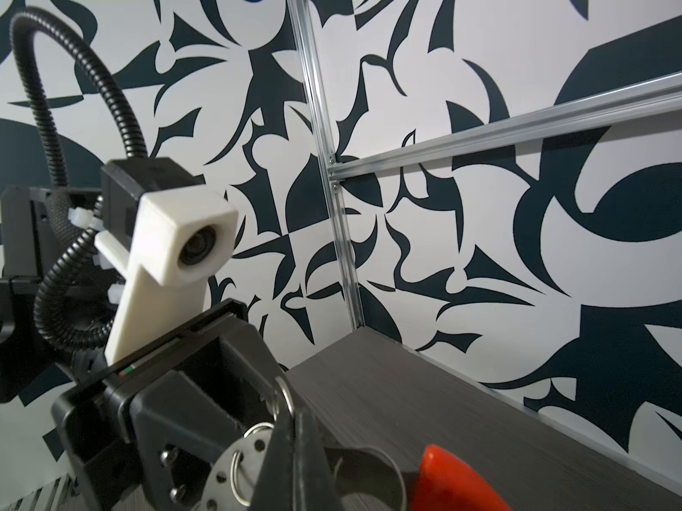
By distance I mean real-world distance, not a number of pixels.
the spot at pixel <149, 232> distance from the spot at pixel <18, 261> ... 123 millimeters.
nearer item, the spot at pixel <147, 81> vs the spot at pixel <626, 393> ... The spot at pixel <626, 393>.
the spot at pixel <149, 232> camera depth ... 91 millimeters.
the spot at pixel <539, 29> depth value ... 380 millimeters.
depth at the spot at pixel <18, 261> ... 135 millimeters.
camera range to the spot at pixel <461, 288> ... 577 millimeters.
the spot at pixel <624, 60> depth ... 341 millimeters.
